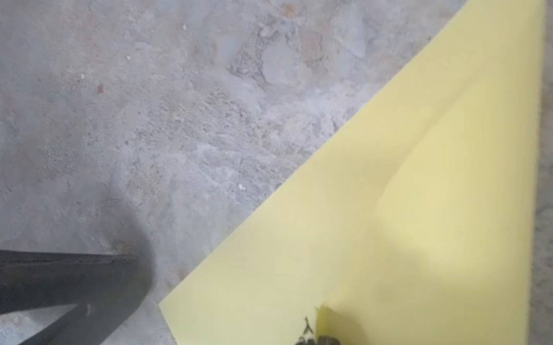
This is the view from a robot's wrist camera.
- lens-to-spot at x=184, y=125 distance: 12.6 cm
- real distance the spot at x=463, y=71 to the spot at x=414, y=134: 1.8 cm
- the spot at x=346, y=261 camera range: 9.6 cm
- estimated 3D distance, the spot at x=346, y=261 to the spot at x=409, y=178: 2.8 cm
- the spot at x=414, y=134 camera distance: 8.4 cm
